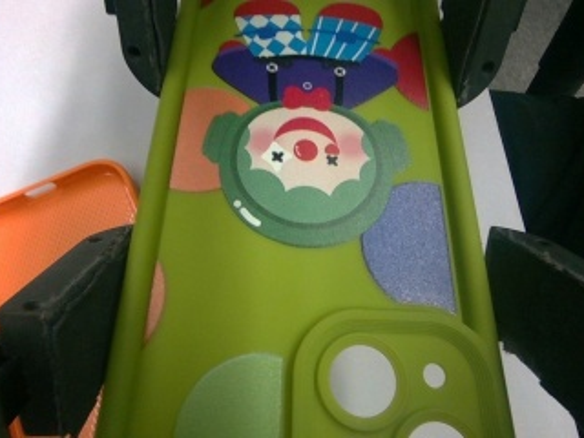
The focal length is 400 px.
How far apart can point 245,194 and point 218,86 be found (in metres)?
0.030

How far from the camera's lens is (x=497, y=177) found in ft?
0.661

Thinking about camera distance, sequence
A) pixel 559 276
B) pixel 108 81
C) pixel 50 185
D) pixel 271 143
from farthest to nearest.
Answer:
pixel 108 81
pixel 50 185
pixel 271 143
pixel 559 276

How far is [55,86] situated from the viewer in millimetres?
203

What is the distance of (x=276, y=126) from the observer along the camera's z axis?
0.302 ft

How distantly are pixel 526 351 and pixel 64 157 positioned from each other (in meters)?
0.198

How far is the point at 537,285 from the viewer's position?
0.235ft

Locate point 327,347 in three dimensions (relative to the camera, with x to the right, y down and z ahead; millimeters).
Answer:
(6, 24, 73)

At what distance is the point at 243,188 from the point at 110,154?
0.133 m

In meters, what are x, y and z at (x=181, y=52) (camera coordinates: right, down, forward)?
(-0.028, -0.042, 0.098)

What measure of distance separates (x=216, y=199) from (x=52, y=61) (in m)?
0.188

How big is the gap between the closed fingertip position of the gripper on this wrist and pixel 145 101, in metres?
0.140

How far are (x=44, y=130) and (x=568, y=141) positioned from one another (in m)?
0.372

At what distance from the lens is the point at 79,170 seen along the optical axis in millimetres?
174

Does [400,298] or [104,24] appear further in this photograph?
[104,24]

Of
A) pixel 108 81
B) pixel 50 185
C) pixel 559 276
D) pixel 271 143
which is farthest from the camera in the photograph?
pixel 108 81

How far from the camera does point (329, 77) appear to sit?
98 millimetres

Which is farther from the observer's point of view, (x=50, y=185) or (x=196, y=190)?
(x=50, y=185)

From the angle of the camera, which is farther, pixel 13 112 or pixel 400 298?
pixel 13 112

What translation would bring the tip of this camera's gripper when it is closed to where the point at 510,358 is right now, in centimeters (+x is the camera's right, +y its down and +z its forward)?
(8.7, 5.1, 5.5)

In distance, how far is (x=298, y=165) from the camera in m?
0.088

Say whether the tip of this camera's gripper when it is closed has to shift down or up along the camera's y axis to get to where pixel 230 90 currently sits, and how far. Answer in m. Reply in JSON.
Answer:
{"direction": "up", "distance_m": 0.039}

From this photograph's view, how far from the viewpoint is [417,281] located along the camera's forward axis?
81 millimetres

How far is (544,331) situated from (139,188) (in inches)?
6.50

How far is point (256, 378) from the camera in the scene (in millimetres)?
71

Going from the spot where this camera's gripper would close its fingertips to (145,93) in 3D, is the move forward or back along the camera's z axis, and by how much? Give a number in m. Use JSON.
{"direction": "forward", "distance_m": 0.092}

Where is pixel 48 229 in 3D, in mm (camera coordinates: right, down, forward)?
(-108, 4, 170)
